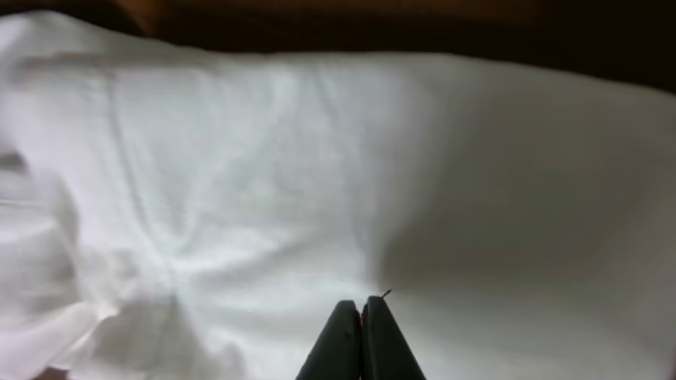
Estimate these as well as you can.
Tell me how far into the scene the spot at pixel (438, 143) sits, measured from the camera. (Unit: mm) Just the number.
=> 123
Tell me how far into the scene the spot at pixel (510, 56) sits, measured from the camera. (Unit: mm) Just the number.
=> 128
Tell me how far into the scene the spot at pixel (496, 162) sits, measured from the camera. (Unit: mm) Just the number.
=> 123
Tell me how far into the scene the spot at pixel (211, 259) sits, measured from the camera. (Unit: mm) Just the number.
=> 137
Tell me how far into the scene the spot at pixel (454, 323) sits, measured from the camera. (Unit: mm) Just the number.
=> 133
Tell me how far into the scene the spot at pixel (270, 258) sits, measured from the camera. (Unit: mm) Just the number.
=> 134
